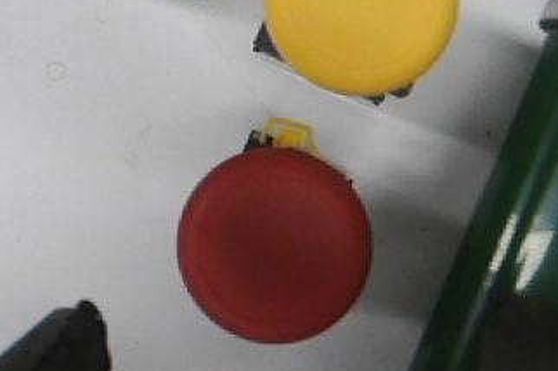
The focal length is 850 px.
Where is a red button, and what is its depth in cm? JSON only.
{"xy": [274, 226], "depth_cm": 16.8}
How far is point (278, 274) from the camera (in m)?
0.168
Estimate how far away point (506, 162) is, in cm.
17.9
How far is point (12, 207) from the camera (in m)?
0.238
